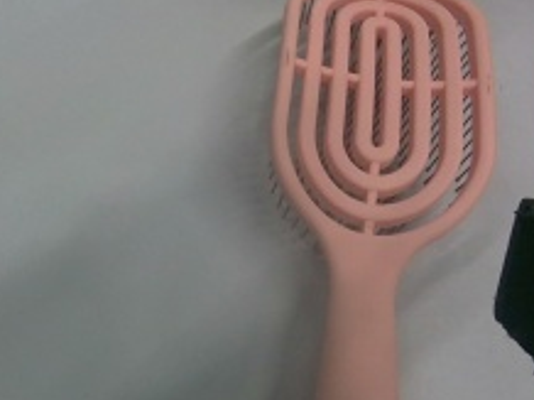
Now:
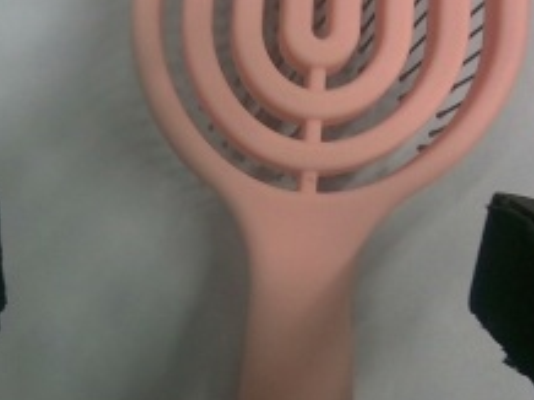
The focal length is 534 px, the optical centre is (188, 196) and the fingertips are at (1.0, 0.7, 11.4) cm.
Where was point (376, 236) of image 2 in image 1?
[412, 270]
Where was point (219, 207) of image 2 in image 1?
[308, 250]
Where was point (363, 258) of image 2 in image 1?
[403, 288]
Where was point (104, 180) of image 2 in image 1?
[227, 235]
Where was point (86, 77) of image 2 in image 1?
[220, 171]
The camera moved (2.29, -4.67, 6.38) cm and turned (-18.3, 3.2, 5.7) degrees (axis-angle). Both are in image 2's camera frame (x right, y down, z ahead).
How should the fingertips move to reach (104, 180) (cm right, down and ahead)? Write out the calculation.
In image 1: (227, 235)
Lens distortion: small
Corrected for the turn = (227, 235) rotated by (18.3, -3.2, -5.7) degrees = (193, 59)
Shift in y = 59 − 180 = -121 px
Pixels from centre = 59 − 196 = -137 px
Depth = (focal length × move down − pixels from centre × move ahead) ÷ shift = (534 × (-4.67) − (-137) × 6.38) ÷ (-121) = (-2493.78 − (-874.06)) ÷ (-121) = -1619.72 ÷ (-121) = 13.4 cm
Right of the camera = (x − centre x) × depth ÷ focal length = (104 − 188) × 13.4 ÷ 534 = -2.1 cm
Down from the camera = (y − centre y) × depth ÷ focal length = (180 − 196) × 13.4 ÷ 534 = -0.4 cm
From the fingertips = (right, down, depth) − fingertips = (-2.1, -0.4, 13.4) − (1.0, 0.7, 11.4) = (-3.1, -1.1, 2.0) cm
Is that point where the fingertips would close? no
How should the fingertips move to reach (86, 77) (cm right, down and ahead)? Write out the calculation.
In image 1: (220, 171)
Lens distortion: small
Corrected for the turn = (220, 171) rotated by (18.3, -3.2, -5.7) degrees = (179, -10)
Shift in x = 179 − 86 = 93 px
Pixels from centre = 179 − 188 = -9 px
Depth = (focal length × move right − pixels from centre × move ahead) ÷ shift = (534 × 2.29 − (-9) × 6.38) ÷ 93 = (1222.86 − (-57.42)) ÷ 93 = 1280.28 ÷ 93 = 13.8 cm
Right of the camera = (x − centre x) × depth ÷ focal length = (86 − 188) × 13.8 ÷ 534 = -2.6 cm
Down from the camera = (y − centre y) × depth ÷ focal length = (77 − 196) × 13.8 ÷ 534 = -3.1 cm
From the fingertips = (right, down, depth) − fingertips = (-2.6, -3.1, 13.8) − (1.0, 0.7, 11.4) = (-3.6, -3.8, 2.4) cm
Is that point where the fingertips would close? no
